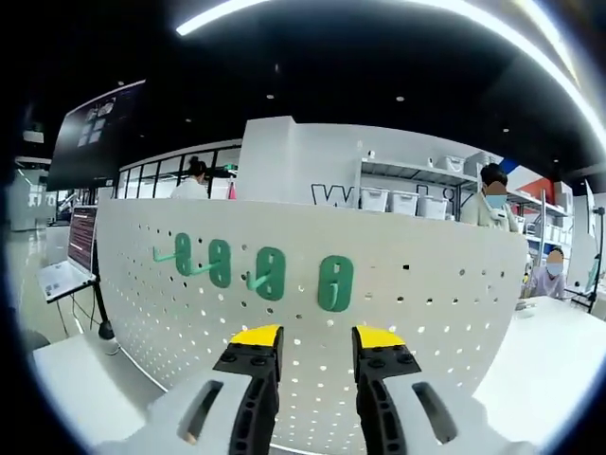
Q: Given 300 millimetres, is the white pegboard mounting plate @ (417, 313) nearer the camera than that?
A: Yes.
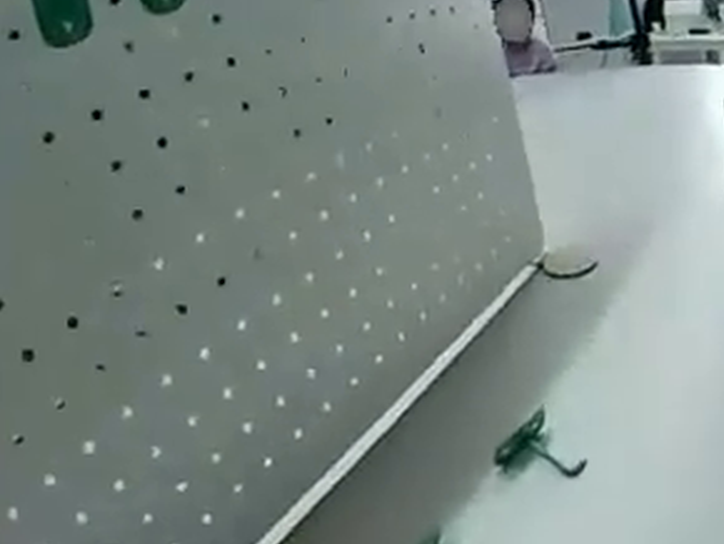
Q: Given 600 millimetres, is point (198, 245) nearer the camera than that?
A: Yes.
